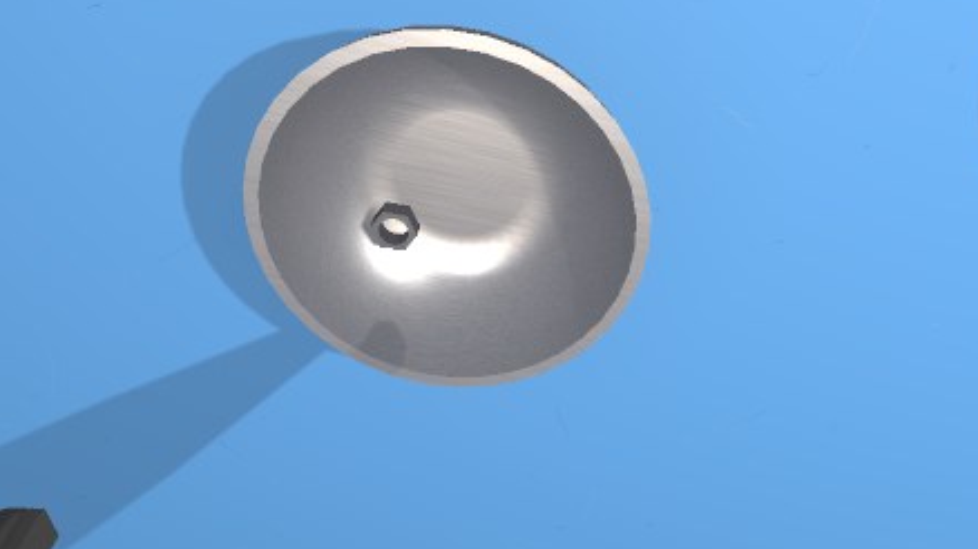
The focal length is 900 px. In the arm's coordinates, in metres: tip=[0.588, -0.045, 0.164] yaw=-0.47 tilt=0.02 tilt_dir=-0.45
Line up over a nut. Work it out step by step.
Nut: at (394, 237)
Where the gripper would land: (568, 92)
Gap right in the picture ≈ -0.040 m
Gap up in the picture ≈ -0.044 m
Picture right, in the arm's axes = (cos(yaw), sin(yaw)) = (cos(-0.47), sin(-0.47)) = (0.892, -0.453)
Picture up, in the arm's axes = (-sin(yaw), cos(yaw)) = (0.453, 0.892)
Move = gap right × picture right + gap up × picture up = -0.040 × (0.892, -0.453) + (-0.044) × (0.453, 0.892) = (-0.056, -0.021) m
Goal = tip + move = (0.588, -0.045) + (-0.056, -0.021) = (0.532, -0.066) m
Distance to move = √((-0.056)² + (-0.021)²) = 0.060 m
Lined up already (within 0.02 m)? 0.060 ≥ 0.02, so no
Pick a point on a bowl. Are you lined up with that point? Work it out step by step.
Bowl: at (474, 190)
Where the gripper would land: (568, 92)
Gap right in the picture ≈ -0.021 m
Gap up in the picture ≈ -0.033 m
Picture right, in the arm's axes = (cos(yaw), sin(yaw)) = (cos(-0.47), sin(-0.47)) = (0.892, -0.453)
Picture up, in the arm's axes = (-sin(yaw), cos(yaw)) = (0.453, 0.892)
Move = gap right × picture right + gap up × picture up = -0.021 × (0.892, -0.453) + (-0.033) × (0.453, 0.892) = (-0.034, -0.020) m
Goal = tip + move = (0.588, -0.045) + (-0.034, -0.020) = (0.554, -0.065) m
Distance to move = √((-0.034)² + (-0.020)²) = 0.039 m
Lined up (within 0.02 m)? 0.039 ≥ 0.02, so no
